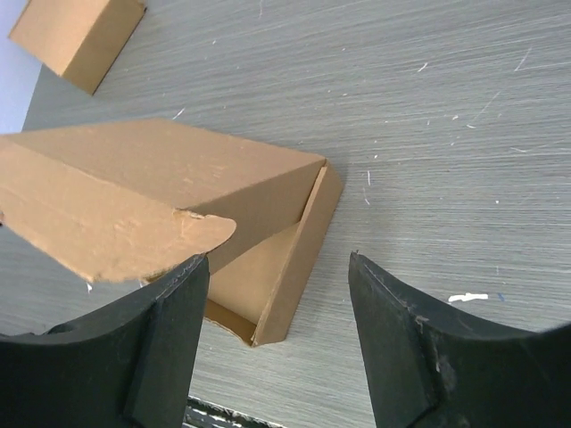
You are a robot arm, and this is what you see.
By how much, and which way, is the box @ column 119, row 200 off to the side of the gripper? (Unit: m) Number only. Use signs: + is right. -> -0.090
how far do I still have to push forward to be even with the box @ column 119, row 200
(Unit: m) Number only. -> 0.054
